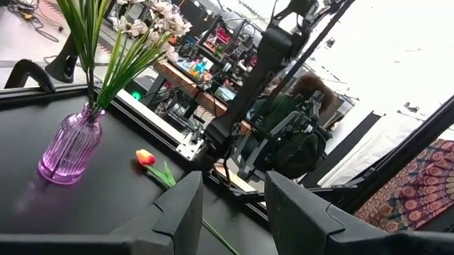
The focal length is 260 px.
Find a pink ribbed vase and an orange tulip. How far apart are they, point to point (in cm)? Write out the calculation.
Pink ribbed vase: at (70, 150), depth ~ 37.6 cm
Orange tulip: at (146, 158), depth ~ 56.3 cm
Offset in the image plane ~ 6.8 cm
Depth offset = 56.3 - 37.6 = 18.7 cm
Distance = sqrt(offset in the image plane**2 + depth offset**2) = sqrt(6.8**2 + 18.7**2) = 19.9 cm
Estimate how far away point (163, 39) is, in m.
0.331
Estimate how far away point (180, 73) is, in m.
1.780
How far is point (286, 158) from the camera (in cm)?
201.3
